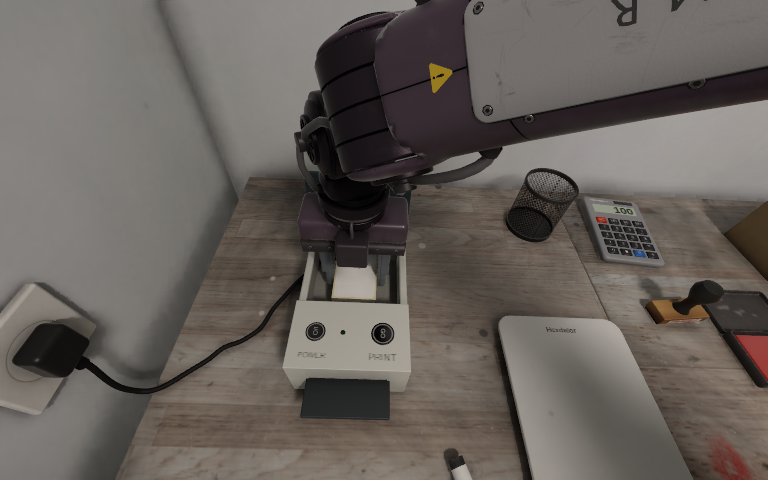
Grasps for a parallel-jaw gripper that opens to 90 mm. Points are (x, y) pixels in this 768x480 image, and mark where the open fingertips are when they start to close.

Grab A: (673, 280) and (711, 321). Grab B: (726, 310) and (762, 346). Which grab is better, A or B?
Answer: A

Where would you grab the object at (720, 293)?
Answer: [[667, 294], [725, 305]]

